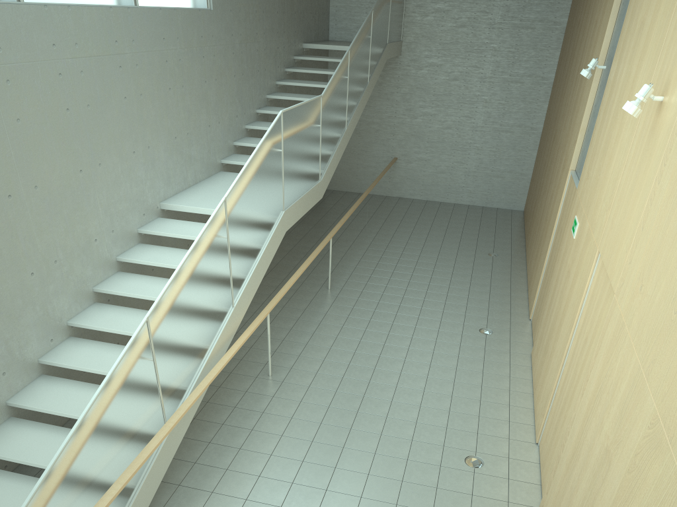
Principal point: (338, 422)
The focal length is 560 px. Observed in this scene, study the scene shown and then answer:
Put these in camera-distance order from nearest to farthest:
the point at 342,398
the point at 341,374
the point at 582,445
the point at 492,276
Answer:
the point at 582,445 < the point at 342,398 < the point at 341,374 < the point at 492,276

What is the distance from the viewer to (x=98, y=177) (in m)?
5.55

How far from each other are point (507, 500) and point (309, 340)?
3471 millimetres

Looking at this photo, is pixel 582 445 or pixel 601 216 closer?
pixel 582 445

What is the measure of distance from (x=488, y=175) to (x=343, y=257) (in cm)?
497

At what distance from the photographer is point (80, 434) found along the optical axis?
350 cm

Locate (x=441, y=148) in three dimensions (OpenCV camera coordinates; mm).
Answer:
(2286, -6083, 12488)

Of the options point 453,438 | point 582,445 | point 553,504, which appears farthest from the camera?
point 453,438

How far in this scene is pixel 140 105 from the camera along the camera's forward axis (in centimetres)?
600

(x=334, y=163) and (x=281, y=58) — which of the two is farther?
(x=281, y=58)

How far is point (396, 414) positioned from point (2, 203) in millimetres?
4046

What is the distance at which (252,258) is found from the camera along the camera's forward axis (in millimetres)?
5764

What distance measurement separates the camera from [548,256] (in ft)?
24.9

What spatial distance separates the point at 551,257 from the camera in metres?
7.29

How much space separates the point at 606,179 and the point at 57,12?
481cm

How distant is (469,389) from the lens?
657 cm

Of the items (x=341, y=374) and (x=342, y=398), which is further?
(x=341, y=374)

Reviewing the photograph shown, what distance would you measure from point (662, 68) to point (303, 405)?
13.5ft

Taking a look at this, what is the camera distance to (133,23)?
566cm

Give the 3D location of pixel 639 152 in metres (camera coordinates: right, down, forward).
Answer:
(2.07, -1.85, 3.85)

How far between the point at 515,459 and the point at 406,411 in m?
1.26

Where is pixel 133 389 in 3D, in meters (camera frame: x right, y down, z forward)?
(-1.46, -0.23, 4.00)

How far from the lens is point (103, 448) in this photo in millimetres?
3773
